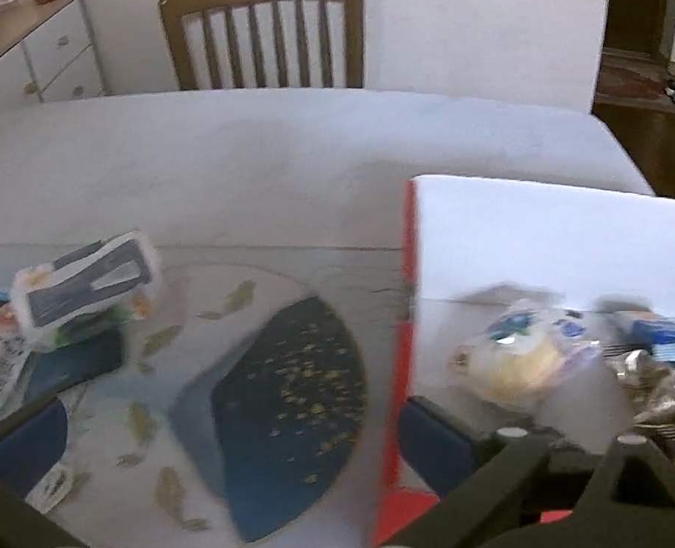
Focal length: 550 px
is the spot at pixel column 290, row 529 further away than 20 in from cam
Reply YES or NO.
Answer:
NO.
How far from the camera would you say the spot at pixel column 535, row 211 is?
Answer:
13.8 in.
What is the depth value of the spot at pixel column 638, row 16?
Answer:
98.7 in.
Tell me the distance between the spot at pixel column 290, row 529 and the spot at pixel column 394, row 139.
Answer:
16.5 in.
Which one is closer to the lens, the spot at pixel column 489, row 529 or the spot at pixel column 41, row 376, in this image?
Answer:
The spot at pixel column 489, row 529.
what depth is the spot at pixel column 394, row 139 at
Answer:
23.0 in.
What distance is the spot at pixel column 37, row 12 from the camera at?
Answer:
41.1 in.
